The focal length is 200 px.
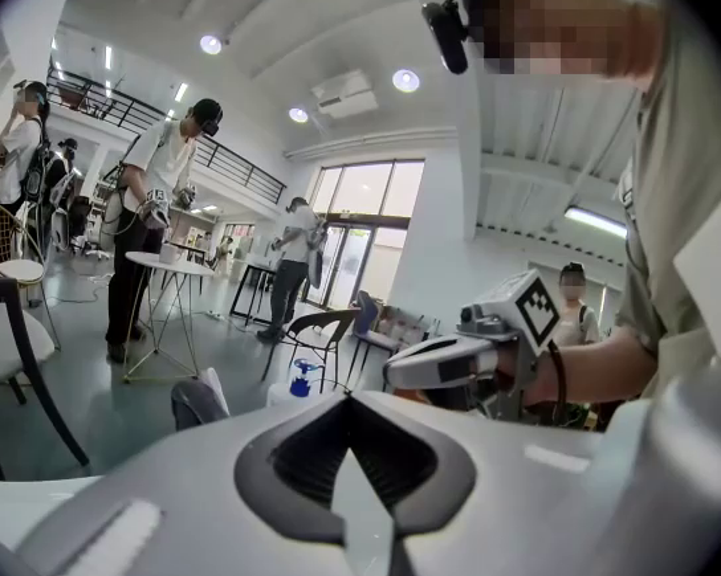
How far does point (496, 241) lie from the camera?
3224 millimetres

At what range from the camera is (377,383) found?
1809 mm

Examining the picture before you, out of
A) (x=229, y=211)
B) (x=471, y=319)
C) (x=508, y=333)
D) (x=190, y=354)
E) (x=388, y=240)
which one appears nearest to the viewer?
(x=508, y=333)

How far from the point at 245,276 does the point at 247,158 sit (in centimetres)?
419.6

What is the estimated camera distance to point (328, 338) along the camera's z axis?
1.442 metres

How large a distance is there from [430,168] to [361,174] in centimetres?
185.0

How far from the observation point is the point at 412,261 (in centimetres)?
374.6

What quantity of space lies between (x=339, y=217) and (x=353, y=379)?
4228mm

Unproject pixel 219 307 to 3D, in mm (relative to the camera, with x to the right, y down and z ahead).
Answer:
(-1862, 253, 2262)

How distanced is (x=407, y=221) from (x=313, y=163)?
3.569 m

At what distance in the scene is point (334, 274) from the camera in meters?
4.764

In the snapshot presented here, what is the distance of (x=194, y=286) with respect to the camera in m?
2.716

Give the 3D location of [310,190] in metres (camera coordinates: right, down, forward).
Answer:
(-1.388, -2.846, 5.331)

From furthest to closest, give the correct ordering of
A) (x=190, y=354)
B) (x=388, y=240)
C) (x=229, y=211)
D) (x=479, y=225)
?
(x=229, y=211) > (x=388, y=240) > (x=479, y=225) > (x=190, y=354)

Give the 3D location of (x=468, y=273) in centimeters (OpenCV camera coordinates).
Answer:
(189.8, -26.4, 332.7)

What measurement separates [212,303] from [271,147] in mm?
5022

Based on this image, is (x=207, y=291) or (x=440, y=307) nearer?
(x=207, y=291)

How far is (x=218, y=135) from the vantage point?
138.47 inches

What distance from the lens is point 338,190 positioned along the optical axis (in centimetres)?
517.5

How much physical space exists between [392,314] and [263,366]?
2.620m

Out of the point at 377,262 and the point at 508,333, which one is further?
the point at 377,262

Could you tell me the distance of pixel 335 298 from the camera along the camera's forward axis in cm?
462.5

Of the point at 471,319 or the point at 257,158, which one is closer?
the point at 471,319
